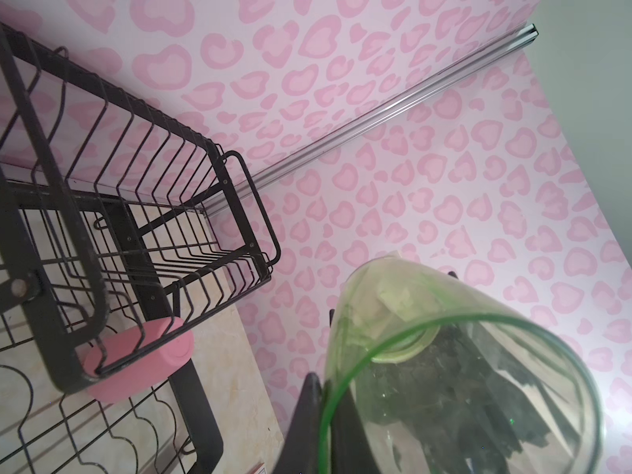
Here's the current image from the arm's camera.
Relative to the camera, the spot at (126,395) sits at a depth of 13.2 in.
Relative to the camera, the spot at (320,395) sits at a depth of 3.2 in.
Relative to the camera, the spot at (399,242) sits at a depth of 27.9 in.
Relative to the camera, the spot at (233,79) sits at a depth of 16.6 in.
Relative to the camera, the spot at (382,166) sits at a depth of 28.3 in.
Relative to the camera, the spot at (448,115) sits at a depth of 27.0 in.
